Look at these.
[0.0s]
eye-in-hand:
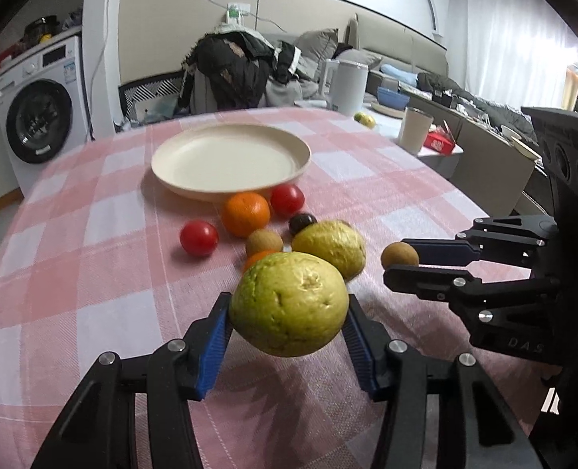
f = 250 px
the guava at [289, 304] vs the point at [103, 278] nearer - the guava at [289, 304]
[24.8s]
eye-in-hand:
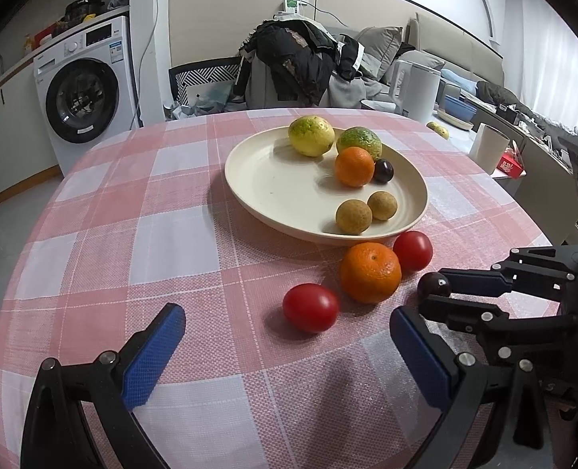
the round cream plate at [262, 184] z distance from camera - 23.5 cm
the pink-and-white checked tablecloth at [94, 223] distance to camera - 19.2 cm
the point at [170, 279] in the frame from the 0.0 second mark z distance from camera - 17.5 cm
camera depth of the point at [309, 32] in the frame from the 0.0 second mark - 130.5 cm
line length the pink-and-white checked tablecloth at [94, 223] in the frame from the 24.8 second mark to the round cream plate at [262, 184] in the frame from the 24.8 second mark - 18.2 cm
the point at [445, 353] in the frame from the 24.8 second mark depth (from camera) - 6.8 cm
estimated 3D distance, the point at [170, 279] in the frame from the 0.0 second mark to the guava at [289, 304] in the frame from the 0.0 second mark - 12.5 cm
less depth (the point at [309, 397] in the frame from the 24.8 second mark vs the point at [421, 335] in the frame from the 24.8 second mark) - the point at [421, 335] in the frame from the 24.8 second mark
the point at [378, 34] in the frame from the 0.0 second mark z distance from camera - 176.4 cm
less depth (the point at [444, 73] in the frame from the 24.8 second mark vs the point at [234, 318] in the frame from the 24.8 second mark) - the point at [234, 318] in the frame from the 24.8 second mark
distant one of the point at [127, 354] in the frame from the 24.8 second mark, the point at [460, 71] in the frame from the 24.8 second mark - the point at [460, 71] in the frame from the 24.8 second mark
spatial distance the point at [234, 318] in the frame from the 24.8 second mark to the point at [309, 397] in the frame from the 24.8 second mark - 6.7 cm
